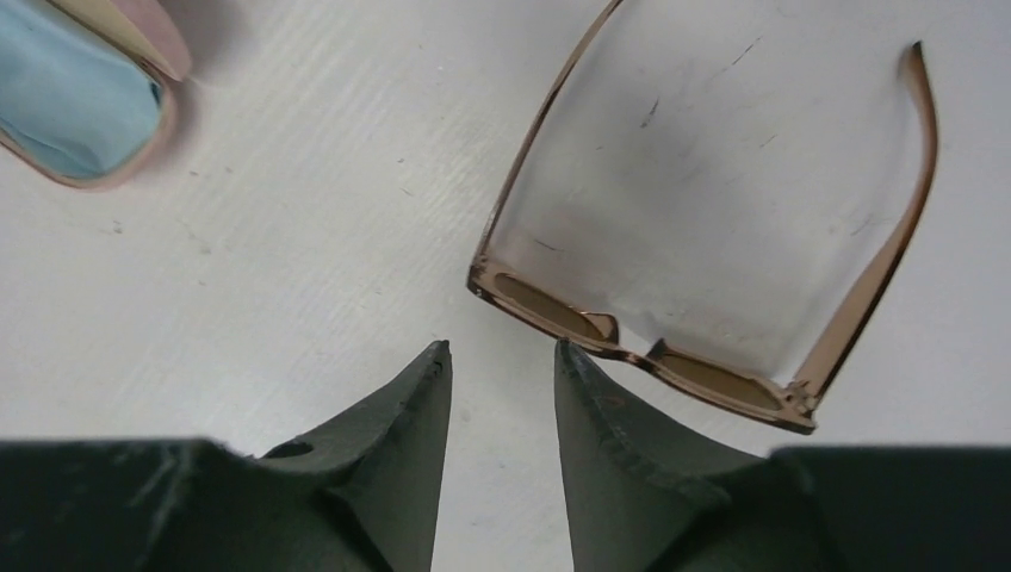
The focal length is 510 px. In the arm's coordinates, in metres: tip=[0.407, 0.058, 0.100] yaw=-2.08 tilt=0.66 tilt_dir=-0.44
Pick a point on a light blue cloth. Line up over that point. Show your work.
Light blue cloth: pixel (79, 95)
Going straight down, the gripper lands at: (500, 302)
Gap right in the picture ~ -0.176 m
Gap up in the picture ~ 0.079 m
Picture right, in the arm's axes = (cos(yaw), sin(yaw)) = (cos(-2.08), sin(-2.08)) = (-0.487, -0.873)
Picture up, in the arm's axes = (-sin(yaw), cos(yaw)) = (0.873, -0.487)
Move = gap right * picture right + gap up * picture up = -0.176 * (-0.487, -0.873) + 0.079 * (0.873, -0.487) = (0.155, 0.115) m
Target = tip + move = (0.407, 0.058) + (0.155, 0.115) = (0.562, 0.173) m
Distance to move = sqrt(0.155**2 + 0.115**2) = 0.193 m
Lined up before the move (within 0.02 m)? 0.193 >= 0.02, so no
